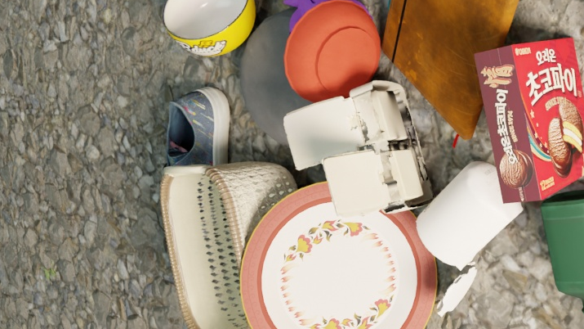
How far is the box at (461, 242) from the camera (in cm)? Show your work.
Opposite edges: (515, 202), (439, 315)
Real span ≈ 14.8 cm
Span in pixels = √((515 - 439)² + (315 - 202)²) = 136 px
Focal length ≈ 750 px
Distance from the camera = focal length · real span / span in pixels = 750 · 14.8 / 136 = 81.6 cm
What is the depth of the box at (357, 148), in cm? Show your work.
Opposite edges: (360, 85), (395, 211)
Real span ≈ 14.1 cm
Span in pixels = √((395 - 360)² + (211 - 85)²) = 131 px
Distance from the camera = focal length · real span / span in pixels = 750 · 14.1 / 131 = 80.7 cm
